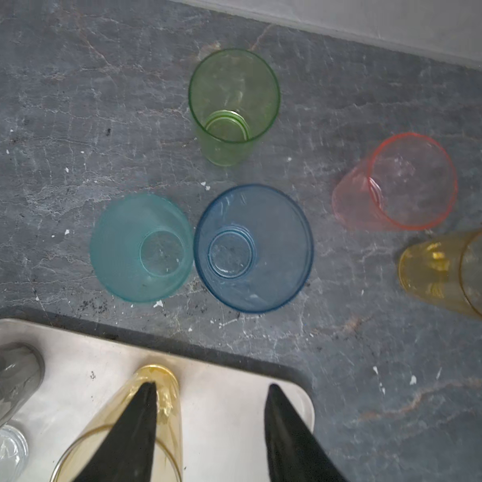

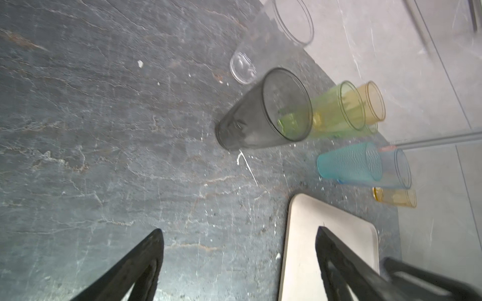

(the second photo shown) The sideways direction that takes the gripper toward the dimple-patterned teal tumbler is right.
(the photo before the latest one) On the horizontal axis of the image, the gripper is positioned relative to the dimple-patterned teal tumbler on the right.
